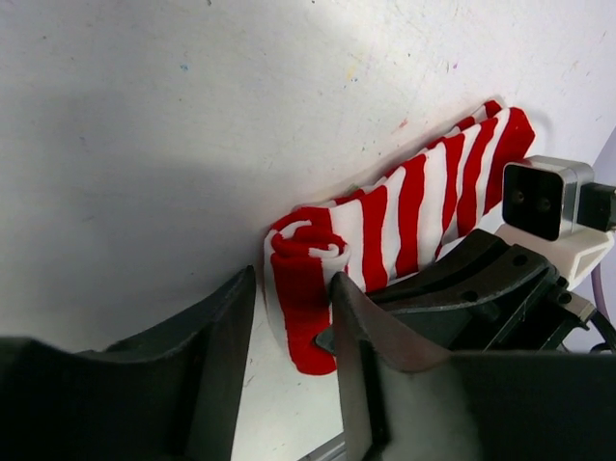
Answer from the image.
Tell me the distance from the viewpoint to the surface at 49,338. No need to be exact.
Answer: 0.11 m.
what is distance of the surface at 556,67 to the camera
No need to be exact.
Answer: 0.27 m.
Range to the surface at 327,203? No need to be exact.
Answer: 0.16 m.
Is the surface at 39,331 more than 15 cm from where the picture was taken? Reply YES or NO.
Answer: NO.
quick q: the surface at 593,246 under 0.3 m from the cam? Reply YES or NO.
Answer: YES.
